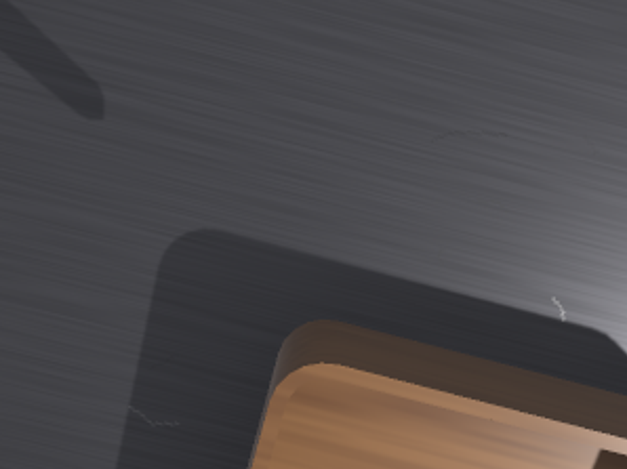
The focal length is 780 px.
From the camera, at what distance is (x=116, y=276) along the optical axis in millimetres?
192

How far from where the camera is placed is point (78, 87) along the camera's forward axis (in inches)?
7.19

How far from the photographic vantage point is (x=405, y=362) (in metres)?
0.177

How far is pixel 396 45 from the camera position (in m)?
0.179

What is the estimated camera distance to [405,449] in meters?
0.197

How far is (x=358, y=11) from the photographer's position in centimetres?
17.8

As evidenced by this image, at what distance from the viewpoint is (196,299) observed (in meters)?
0.193

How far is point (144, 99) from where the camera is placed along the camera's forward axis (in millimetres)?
183
